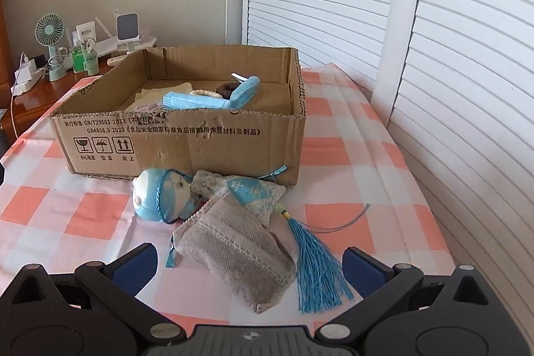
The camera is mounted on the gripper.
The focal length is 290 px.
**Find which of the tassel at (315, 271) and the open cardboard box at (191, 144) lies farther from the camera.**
The open cardboard box is the farther one.

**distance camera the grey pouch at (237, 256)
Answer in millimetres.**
Roughly 192 millimetres.

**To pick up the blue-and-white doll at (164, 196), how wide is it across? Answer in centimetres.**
Something like 5.4 centimetres.

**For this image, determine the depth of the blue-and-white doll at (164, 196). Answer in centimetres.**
Approximately 21.4 centimetres.

